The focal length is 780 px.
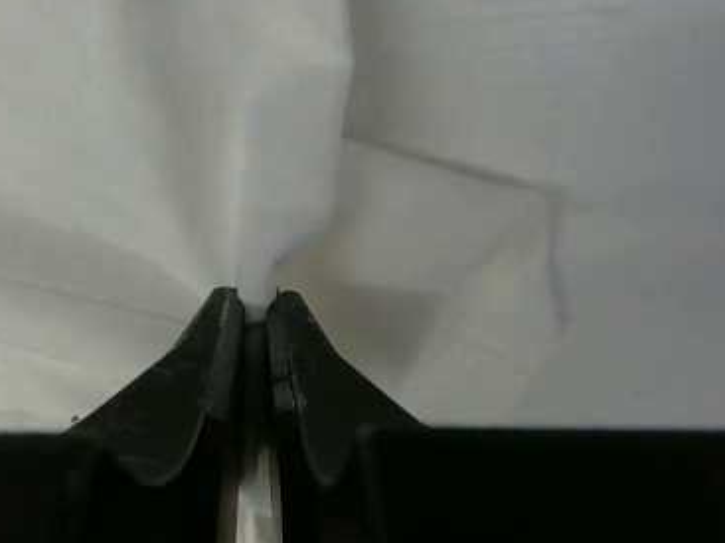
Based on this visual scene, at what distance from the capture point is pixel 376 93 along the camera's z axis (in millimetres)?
176

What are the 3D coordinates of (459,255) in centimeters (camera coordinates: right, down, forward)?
(2.2, -0.4, 19.0)

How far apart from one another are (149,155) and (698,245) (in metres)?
0.128

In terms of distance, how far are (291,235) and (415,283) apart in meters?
0.033

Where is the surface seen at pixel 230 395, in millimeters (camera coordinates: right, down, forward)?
(-18, 17, 106)

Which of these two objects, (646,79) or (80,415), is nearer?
(646,79)

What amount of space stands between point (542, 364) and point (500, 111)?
0.063m

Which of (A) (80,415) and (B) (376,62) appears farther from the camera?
(A) (80,415)

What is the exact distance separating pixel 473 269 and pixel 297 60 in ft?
0.212

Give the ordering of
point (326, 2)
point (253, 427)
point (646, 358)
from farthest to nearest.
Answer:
point (646, 358) → point (326, 2) → point (253, 427)

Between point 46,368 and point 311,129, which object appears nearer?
point 311,129

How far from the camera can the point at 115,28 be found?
0.169 m

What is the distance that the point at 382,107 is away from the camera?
17.7 cm

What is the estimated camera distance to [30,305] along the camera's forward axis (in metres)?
0.197

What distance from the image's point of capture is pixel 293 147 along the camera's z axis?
0.178 m

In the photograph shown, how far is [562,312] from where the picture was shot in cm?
19.4

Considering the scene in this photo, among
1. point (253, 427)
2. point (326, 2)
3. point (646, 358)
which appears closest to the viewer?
point (253, 427)

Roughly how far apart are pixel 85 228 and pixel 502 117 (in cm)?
10.4

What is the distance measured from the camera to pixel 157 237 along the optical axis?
0.188 m

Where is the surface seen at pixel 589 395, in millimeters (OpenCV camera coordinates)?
(55, 30, 202)

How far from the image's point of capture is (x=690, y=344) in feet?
0.646

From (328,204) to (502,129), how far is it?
0.043m

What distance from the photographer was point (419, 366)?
0.201 meters
